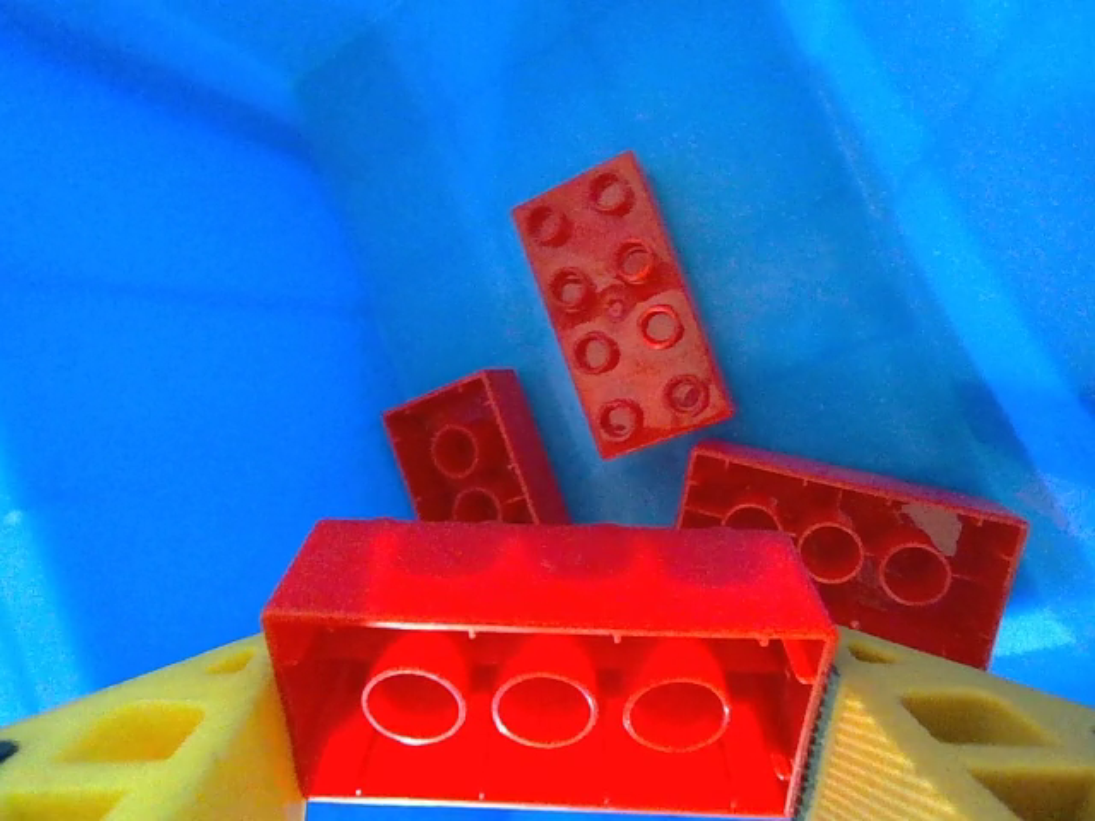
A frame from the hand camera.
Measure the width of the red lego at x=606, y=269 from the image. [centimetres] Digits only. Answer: 3.1
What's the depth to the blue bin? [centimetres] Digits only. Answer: 14.8
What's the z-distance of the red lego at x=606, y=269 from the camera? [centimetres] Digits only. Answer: 15.3
